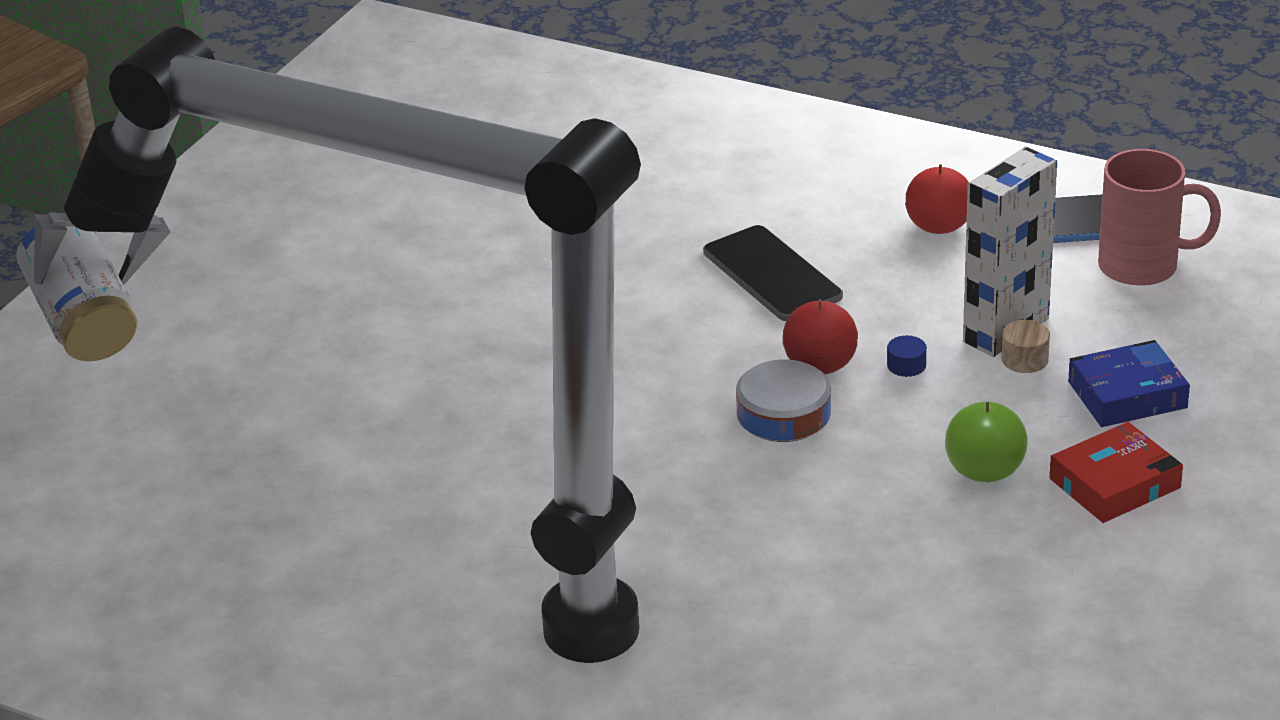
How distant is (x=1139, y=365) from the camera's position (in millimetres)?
2489

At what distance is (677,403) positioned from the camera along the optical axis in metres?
2.519

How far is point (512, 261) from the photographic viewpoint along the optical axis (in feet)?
8.914

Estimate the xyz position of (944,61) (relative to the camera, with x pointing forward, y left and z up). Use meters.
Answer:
(4.557, -0.502, 0.492)

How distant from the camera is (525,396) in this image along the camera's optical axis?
253.8 centimetres

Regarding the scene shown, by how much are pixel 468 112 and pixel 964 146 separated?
0.529 meters

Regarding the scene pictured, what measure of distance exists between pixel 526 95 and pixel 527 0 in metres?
1.845

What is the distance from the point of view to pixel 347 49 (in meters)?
3.070

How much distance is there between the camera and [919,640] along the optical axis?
7.375 ft

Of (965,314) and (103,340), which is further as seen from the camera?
(965,314)

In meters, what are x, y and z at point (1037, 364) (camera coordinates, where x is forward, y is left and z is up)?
(2.529, -0.364, -0.004)

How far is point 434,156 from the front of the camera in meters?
2.047

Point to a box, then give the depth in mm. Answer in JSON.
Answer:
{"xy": [1115, 472], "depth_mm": 2368}

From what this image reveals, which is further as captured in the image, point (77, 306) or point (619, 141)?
point (77, 306)

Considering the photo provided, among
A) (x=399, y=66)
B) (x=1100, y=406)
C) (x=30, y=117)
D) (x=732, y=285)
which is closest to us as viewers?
(x=1100, y=406)

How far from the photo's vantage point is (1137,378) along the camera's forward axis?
2.473 metres

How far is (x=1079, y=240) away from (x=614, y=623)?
73.1 cm

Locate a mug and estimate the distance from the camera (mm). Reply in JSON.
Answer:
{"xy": [1147, 216], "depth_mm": 2591}

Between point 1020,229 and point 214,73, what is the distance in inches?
29.89
